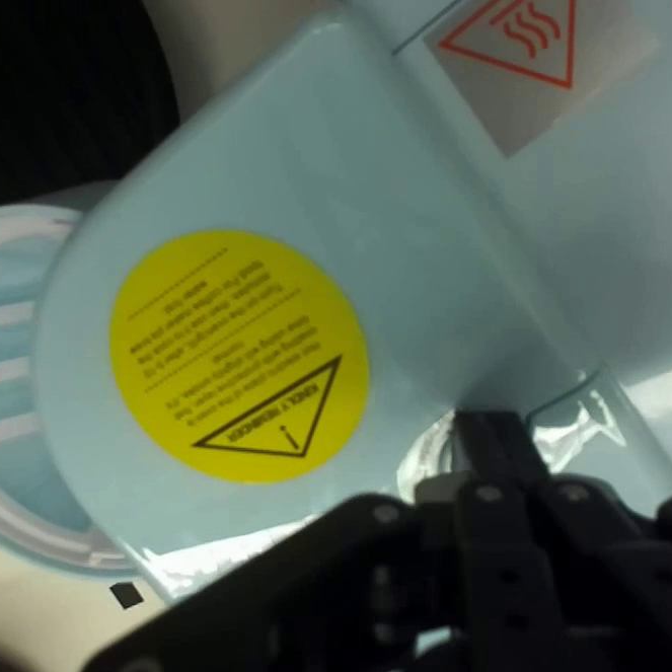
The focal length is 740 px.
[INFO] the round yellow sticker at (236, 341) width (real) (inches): 2.5
